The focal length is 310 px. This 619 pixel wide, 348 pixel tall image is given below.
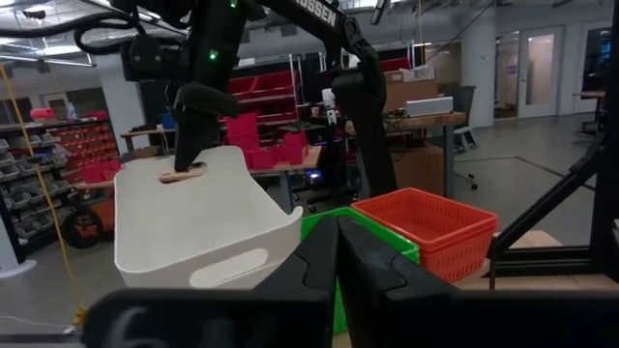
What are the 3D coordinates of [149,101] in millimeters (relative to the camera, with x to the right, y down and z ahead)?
(-2485, -1161, 4770)

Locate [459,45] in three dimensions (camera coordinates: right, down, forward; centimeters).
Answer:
(235.2, -207.8, 493.2)

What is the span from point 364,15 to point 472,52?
1.805 m

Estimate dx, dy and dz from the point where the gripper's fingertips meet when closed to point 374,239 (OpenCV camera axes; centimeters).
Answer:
(0.7, -0.2, -2.6)

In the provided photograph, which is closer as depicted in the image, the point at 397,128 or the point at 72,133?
the point at 397,128

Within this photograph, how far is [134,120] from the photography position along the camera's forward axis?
4.873 meters

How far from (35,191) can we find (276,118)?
8.696 feet

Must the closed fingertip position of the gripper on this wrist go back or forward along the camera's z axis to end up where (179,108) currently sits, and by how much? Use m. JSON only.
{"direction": "forward", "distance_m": 0.223}

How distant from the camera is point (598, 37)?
488.9cm

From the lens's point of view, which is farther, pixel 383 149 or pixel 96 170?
pixel 96 170

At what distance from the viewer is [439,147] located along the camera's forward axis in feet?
7.506

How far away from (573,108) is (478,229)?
6510 mm

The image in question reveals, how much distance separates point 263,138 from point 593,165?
7.111 ft

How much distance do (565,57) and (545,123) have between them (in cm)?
106.0

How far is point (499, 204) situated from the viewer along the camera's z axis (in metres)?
2.859

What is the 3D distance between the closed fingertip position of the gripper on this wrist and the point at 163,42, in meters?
0.316

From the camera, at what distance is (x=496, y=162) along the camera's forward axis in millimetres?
4126

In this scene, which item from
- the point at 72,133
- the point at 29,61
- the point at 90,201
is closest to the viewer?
the point at 90,201

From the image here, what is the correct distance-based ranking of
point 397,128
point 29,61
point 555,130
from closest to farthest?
point 397,128 < point 29,61 < point 555,130

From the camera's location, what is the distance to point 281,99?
357.5 centimetres

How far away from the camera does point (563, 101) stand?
17.003 ft

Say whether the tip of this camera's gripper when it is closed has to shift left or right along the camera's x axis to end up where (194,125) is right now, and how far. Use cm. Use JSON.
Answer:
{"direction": "left", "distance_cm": 13.9}

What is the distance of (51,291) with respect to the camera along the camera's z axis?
234.7 cm

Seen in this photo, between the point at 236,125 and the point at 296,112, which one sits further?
the point at 296,112

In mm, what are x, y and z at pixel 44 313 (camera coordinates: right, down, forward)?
(-1788, 918, 2079)

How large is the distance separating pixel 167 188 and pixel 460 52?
560.2 centimetres

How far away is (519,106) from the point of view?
16.977 feet
